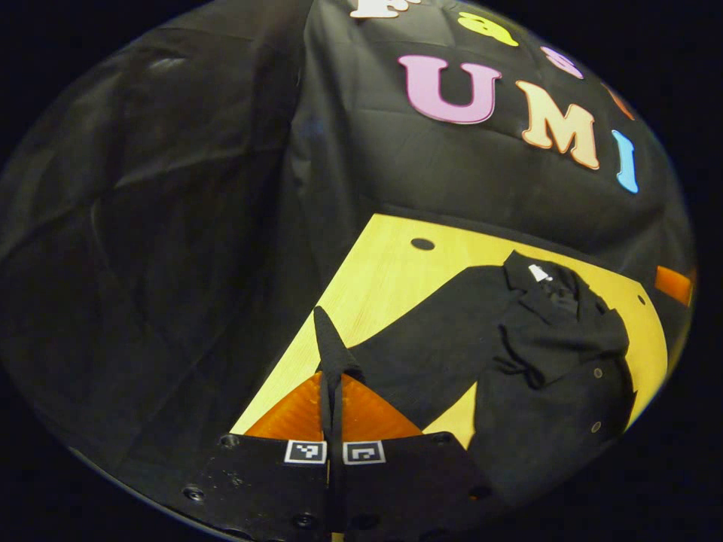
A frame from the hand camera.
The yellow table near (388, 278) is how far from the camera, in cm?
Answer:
around 38.6 centimeters
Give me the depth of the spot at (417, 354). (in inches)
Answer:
around 10.2 inches
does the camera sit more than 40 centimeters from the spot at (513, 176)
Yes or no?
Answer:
yes
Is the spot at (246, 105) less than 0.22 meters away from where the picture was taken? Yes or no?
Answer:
no
